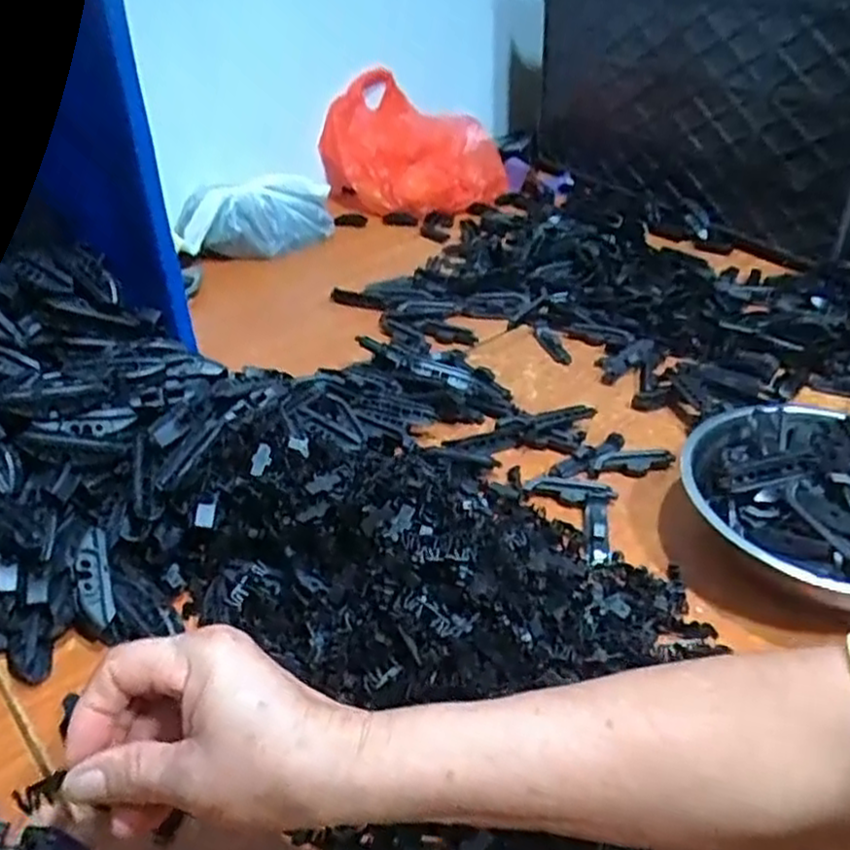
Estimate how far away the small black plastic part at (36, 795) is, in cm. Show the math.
Edges: (13, 797), (67, 771)
Real size ≈ 2.5 cm
Size in the image = sqrt((67 - 13)^2 + (797 - 771)^2) = 60 px
Focal length ≈ 750 px
Distance = focal length * real size / size in the image = 750 * 2.5 / 60 = 31.2 cm
